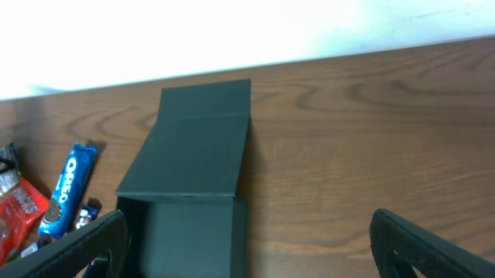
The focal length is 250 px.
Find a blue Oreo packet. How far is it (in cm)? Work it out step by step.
Position in the image: (73, 180)
Edges: (50, 236), (88, 146)
Apparent size = sqrt((88 - 50)**2 + (236 - 146)**2) = 98 px
Real size ~ 17.7 cm
Distance = focal length * real size / apparent size = 250 * 17.7 / 98 = 45.2 cm
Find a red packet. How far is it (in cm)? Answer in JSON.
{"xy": [25, 205], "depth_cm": 51.5}
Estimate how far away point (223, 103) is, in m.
0.502
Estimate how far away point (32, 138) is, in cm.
60.1
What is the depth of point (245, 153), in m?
0.456
